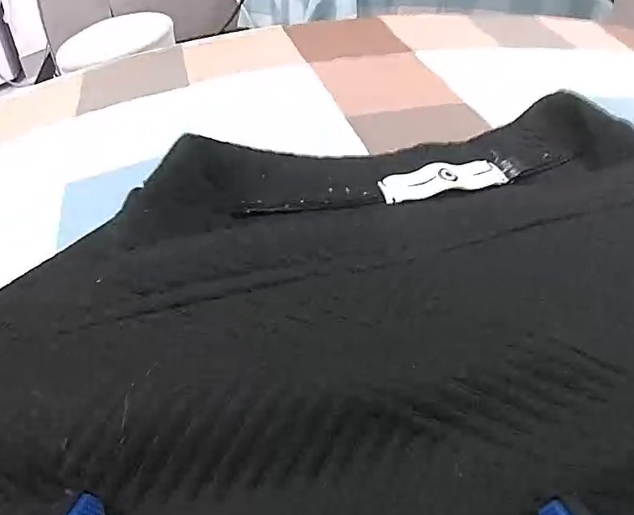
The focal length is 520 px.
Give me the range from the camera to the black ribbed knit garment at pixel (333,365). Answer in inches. around 5.1 inches
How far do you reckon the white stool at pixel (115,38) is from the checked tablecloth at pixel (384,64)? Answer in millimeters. around 1011 millimeters
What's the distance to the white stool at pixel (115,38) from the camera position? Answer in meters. around 1.080 meters
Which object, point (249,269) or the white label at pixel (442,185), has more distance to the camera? the white label at pixel (442,185)
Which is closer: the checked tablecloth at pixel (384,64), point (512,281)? point (512,281)
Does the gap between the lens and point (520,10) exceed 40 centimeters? yes
